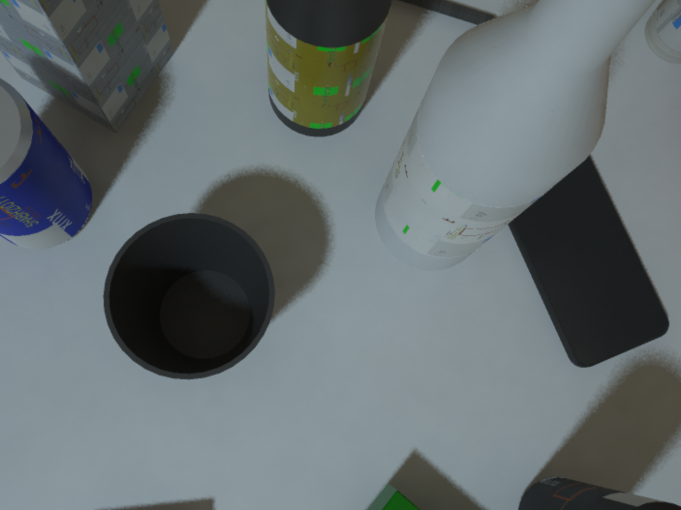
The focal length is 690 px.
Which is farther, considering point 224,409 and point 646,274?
point 646,274

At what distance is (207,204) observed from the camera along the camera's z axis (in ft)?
1.536

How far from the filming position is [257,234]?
466 millimetres

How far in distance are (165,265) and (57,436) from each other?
0.126 m

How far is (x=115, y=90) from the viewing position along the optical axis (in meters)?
0.439

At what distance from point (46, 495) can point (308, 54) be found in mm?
304

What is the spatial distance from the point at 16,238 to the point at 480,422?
0.313 meters

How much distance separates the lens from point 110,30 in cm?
39.5

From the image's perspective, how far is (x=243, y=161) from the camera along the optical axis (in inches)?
18.78

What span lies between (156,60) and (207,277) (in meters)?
0.151

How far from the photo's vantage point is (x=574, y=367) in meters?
0.465

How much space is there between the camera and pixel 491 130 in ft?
0.900

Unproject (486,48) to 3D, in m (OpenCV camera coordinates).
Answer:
(0.056, -0.079, 0.267)

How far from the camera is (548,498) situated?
40.3 centimetres

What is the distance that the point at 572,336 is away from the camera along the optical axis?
0.461m

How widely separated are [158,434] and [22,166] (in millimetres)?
184

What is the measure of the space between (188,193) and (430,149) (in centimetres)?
21.1

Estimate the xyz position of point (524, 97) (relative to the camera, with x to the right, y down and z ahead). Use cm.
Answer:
(6.8, -5.8, 25.7)

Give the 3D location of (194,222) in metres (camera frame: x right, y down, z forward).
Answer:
(-0.081, -0.018, 0.386)
